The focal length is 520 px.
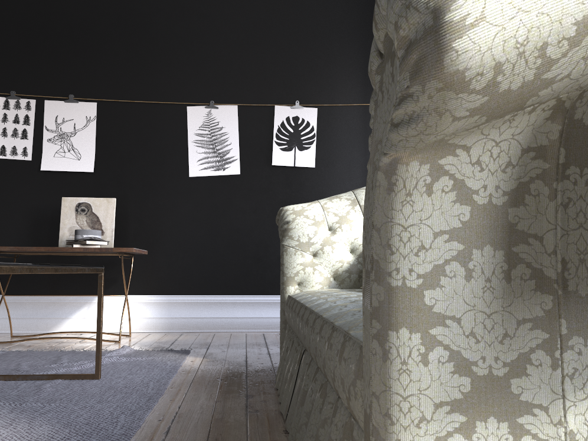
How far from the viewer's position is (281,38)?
501 cm

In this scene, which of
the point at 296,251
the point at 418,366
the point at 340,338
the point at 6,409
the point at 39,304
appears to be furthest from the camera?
the point at 39,304

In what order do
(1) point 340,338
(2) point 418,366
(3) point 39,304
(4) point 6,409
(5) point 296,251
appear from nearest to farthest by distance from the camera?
(2) point 418,366
(1) point 340,338
(4) point 6,409
(5) point 296,251
(3) point 39,304

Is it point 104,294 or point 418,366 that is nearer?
point 418,366

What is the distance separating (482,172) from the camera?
723 millimetres

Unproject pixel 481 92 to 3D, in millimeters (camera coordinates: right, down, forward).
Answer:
(212, -144, 593)

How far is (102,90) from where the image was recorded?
4.81m

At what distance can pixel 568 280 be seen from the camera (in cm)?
74

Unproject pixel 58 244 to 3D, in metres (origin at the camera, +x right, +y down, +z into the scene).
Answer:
(-2.09, 0.21, 4.64)

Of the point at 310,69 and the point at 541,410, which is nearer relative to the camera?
the point at 541,410

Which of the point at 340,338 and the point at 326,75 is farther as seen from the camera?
the point at 326,75

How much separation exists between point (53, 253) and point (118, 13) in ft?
7.78

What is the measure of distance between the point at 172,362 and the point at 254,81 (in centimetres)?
288

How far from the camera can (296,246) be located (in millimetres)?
2951

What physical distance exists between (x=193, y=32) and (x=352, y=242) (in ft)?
9.85

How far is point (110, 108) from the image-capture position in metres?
4.80

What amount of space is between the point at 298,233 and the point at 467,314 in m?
2.26

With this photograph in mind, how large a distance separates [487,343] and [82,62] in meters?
4.92

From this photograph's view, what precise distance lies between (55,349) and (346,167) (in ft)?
9.49

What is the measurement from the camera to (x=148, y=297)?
467cm

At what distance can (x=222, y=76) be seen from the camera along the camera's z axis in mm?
4924

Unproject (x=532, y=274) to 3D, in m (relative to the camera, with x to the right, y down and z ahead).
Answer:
(0.34, 0.08, 0.73)

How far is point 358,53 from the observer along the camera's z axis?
5.07m
